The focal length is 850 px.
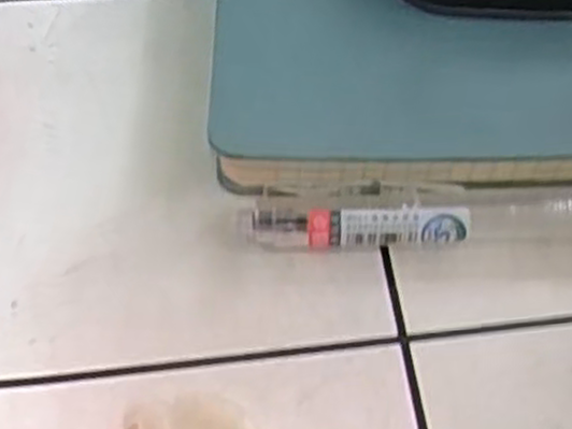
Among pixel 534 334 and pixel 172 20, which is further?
pixel 172 20

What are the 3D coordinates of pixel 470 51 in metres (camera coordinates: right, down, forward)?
(0.045, -0.040, 0.207)

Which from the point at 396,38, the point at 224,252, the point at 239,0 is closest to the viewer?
the point at 224,252

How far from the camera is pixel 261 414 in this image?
16.9cm

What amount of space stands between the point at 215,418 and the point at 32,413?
0.036m

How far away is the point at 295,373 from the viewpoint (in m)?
0.173

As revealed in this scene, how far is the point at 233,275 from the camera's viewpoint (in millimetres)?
186

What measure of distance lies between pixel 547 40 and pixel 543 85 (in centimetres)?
1.5

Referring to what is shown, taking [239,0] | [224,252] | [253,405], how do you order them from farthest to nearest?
[239,0] > [224,252] > [253,405]

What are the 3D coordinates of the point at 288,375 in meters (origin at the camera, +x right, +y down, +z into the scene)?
(0.001, 0.032, 0.173)

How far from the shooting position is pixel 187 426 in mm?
167

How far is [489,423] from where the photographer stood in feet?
0.547

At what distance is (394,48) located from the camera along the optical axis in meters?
0.212

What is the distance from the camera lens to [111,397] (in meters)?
0.171

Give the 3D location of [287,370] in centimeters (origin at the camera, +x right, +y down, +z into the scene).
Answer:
(0.0, 3.1, 17.4)

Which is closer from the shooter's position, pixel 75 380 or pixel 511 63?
pixel 75 380

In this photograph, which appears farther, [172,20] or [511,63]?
[172,20]

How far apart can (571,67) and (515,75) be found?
0.045 ft

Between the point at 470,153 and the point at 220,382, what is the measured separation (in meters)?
0.075

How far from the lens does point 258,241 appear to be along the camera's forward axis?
0.621 feet

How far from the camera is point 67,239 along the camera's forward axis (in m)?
0.197

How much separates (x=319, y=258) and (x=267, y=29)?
7.3 cm

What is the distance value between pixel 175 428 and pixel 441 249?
0.067 m
